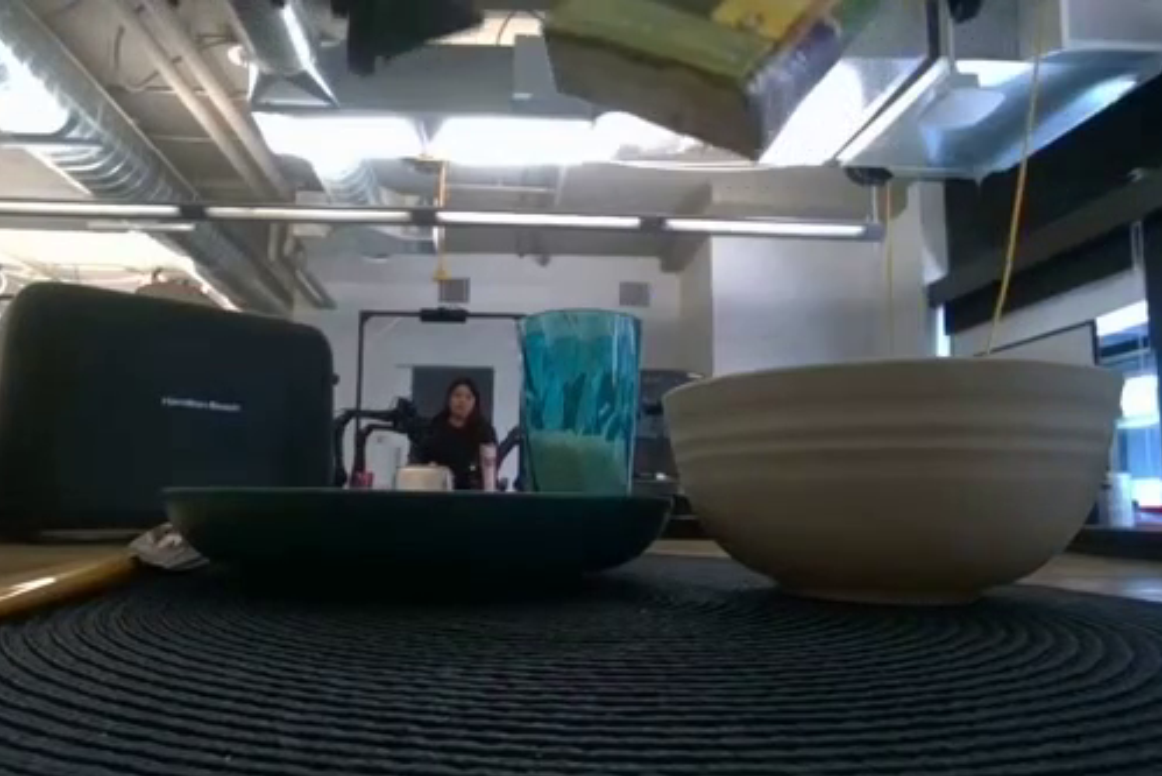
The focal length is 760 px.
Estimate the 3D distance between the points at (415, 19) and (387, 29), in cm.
2.1
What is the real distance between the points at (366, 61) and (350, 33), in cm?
2.1
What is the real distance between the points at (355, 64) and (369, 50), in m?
0.022
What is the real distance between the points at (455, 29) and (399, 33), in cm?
4.1
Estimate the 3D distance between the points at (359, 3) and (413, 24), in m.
0.040
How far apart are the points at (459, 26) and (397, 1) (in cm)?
4.9
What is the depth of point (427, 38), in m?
0.555
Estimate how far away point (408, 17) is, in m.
0.550
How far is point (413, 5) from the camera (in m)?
0.551
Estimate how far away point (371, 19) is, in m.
0.550
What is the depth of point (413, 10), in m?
0.551
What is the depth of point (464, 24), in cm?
55.3
